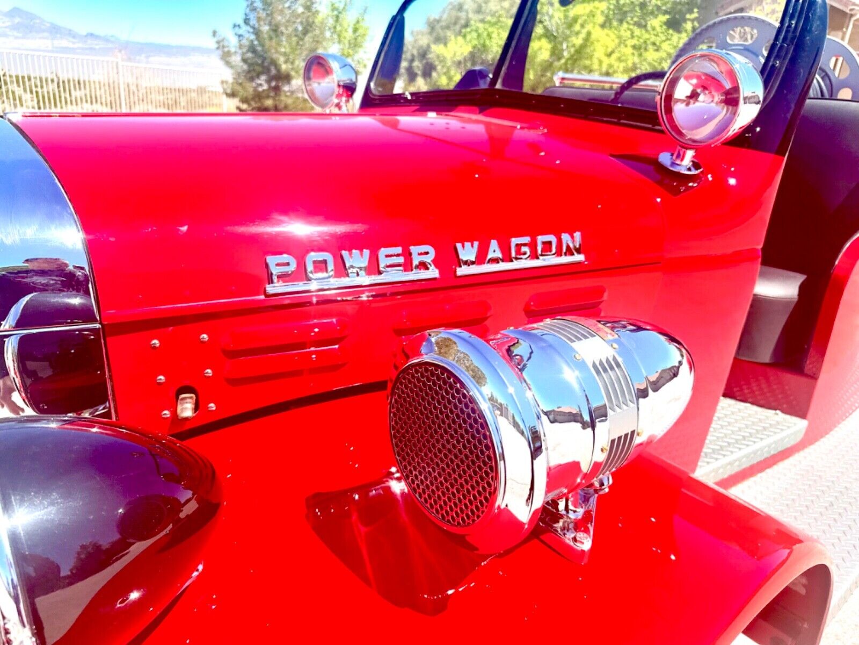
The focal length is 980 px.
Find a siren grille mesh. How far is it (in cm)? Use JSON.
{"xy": [443, 444], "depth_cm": 101.2}
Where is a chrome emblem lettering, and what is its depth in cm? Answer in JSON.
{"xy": [415, 263], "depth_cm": 125.6}
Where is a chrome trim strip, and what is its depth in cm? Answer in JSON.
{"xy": [350, 283], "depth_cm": 121.3}
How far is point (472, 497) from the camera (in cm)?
99.6
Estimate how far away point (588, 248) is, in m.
1.422
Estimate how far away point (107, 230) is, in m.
1.090
